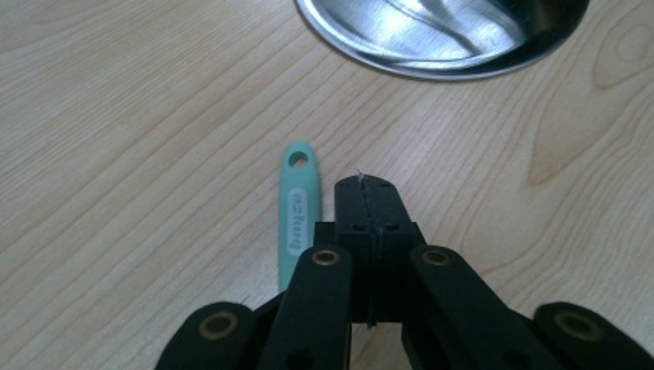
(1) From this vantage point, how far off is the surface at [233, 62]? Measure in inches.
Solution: Approximately 6.1 inches.
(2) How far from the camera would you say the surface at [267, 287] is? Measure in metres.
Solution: Roughly 0.115 metres.
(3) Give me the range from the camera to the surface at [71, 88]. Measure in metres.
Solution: Depth: 0.154 metres.
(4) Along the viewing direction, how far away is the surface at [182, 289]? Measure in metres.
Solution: It's 0.117 metres away.
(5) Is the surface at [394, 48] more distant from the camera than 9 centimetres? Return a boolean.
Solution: True
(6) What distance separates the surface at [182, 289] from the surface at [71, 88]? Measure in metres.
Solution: Around 0.112 metres, point to point.
